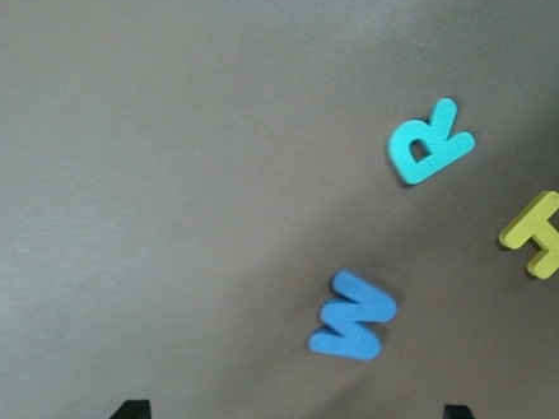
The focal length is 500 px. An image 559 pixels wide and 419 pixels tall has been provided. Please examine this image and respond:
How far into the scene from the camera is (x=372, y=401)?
0.226 metres

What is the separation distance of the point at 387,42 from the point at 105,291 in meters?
0.164

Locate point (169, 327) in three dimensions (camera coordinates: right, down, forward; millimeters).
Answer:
(-49, 54, 226)

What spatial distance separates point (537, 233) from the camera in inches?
8.21

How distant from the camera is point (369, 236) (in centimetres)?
21.9

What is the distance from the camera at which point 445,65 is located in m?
0.210

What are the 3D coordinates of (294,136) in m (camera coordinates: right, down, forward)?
(0.007, -0.031, 0.215)

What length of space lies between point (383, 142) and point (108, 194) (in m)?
0.121

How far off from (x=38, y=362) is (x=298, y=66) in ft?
0.574

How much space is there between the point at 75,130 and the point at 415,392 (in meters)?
0.192

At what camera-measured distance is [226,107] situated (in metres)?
0.215

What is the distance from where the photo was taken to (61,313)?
0.743 feet

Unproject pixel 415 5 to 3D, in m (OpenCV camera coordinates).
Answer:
(0.058, -0.086, 0.208)

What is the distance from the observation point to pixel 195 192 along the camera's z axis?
8.63 inches

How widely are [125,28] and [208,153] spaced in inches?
2.35

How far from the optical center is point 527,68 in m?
0.209

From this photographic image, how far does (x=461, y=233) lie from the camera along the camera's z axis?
0.217 meters

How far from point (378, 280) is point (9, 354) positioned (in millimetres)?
170

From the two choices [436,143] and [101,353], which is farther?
[101,353]
